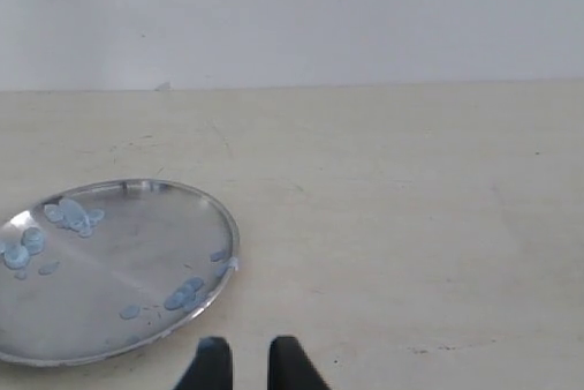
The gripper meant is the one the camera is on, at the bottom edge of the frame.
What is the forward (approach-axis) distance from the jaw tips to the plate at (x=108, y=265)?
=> That'd be 27.1 cm.
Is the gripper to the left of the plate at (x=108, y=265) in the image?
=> No
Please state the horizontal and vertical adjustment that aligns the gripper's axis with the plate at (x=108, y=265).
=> Move the gripper 10.2 cm left and 10.0 cm down.
